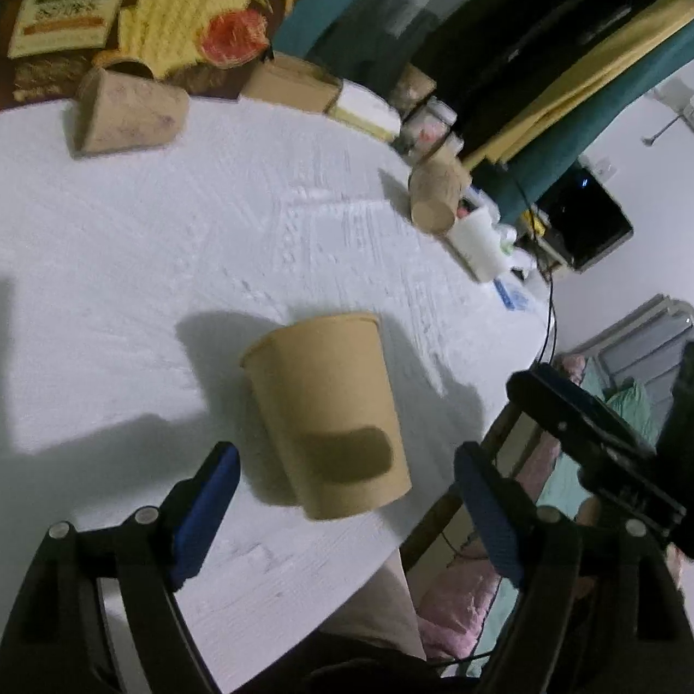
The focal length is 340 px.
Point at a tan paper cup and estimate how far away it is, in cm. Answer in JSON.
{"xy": [317, 374], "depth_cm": 13.1}
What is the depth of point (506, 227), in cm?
55.4
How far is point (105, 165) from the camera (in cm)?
18.0
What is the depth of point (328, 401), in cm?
13.1
